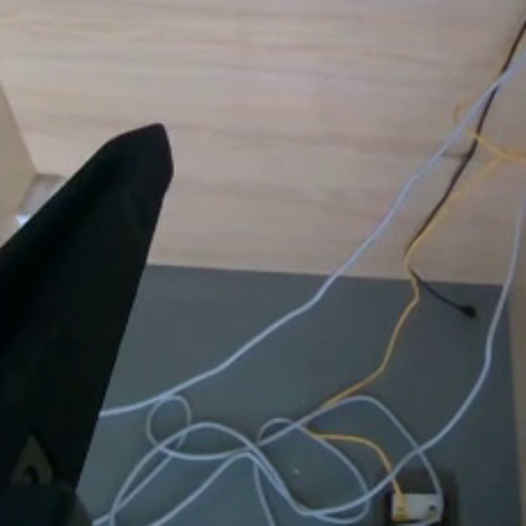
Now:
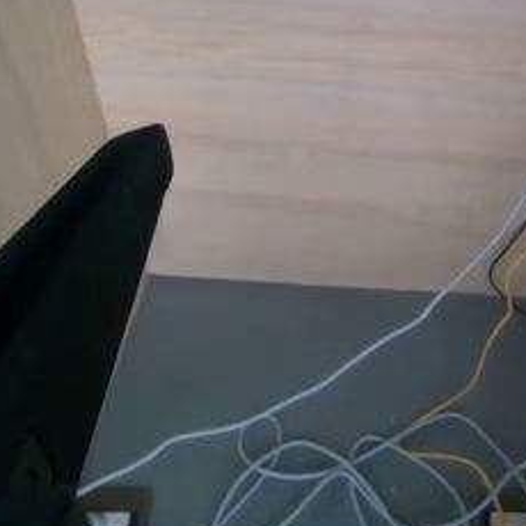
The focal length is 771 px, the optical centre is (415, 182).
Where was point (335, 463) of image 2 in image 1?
[240, 444]
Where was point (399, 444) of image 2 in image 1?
[306, 426]
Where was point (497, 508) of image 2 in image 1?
[396, 489]
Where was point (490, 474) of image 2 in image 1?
[389, 455]
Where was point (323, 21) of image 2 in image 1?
[209, 3]
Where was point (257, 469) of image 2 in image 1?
[162, 450]
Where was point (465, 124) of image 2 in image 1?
[362, 106]
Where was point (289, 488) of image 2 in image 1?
[193, 468]
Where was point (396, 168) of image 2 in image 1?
[300, 151]
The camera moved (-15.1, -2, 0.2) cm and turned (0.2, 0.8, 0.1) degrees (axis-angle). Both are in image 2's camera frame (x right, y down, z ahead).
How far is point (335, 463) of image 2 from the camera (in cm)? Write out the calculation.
In image 1: (240, 444)
Lens distortion: small
With the camera's turn undone = (240, 444) rotated by (-0.2, -0.8, -0.1) degrees = (229, 448)
Parallax in x = 229 - 335 = -106 px
Pixels from centre = 229 - 415 = -186 px
Depth = (focal length * move right - pixels from centre * move ahead) / parallax = (771 * (-15.1) - (-186) * 0.2) / (-106) = (-11642.1 - (-37.2)) / (-106) = -11604.9 / (-106) = 109.5 cm
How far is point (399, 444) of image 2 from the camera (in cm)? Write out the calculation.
In image 1: (306, 426)
Lens distortion: small
With the camera's turn undone = (306, 426) rotated by (-0.2, -0.8, -0.1) degrees = (295, 430)
Parallax in x = 295 - 399 = -104 px
Pixels from centre = 295 - 415 = -120 px
Depth = (focal length * move right - pixels from centre * move ahead) / parallax = (771 * (-15.1) - (-120) * 0.2) / (-104) = (-11642.1 - (-24)) / (-104) = -11618.1 / (-104) = 111.7 cm
